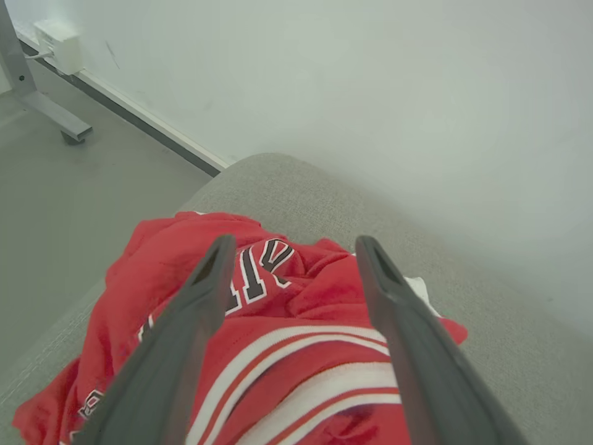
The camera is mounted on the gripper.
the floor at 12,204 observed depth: 530 millimeters.
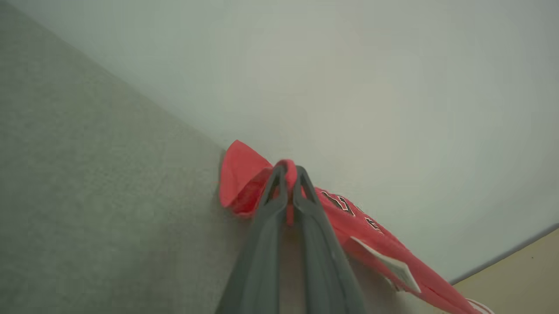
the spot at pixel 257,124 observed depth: 436 millimeters.
